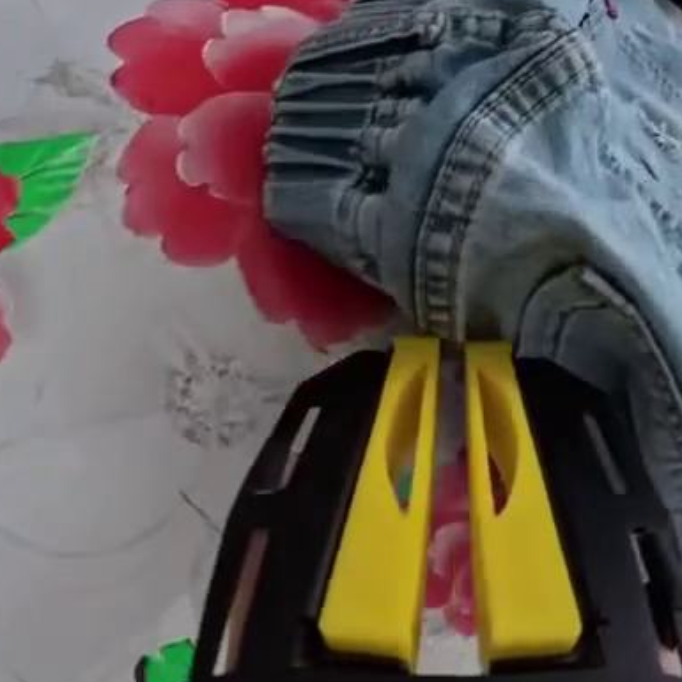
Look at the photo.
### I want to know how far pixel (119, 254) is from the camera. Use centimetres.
16.0 cm

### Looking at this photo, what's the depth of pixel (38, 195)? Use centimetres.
15.5 cm

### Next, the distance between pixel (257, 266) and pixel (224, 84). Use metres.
0.074 m

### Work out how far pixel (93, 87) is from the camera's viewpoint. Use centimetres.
16.3 cm

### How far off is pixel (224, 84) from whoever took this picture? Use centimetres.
17.7 cm

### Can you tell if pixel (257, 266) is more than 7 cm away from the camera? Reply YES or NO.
YES

